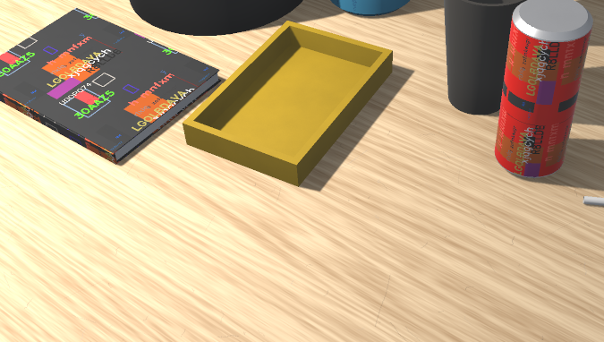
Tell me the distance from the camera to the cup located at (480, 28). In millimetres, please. About 630 mm.
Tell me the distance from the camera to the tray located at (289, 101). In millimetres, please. About 722 mm.
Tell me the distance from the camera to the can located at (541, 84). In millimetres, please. About 576 mm.
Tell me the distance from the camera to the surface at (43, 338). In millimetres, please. About 561 mm.
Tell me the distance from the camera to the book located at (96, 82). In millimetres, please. About 743 mm.
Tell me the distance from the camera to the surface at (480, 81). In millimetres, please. About 671 mm.
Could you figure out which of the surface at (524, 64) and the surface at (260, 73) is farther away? The surface at (260, 73).
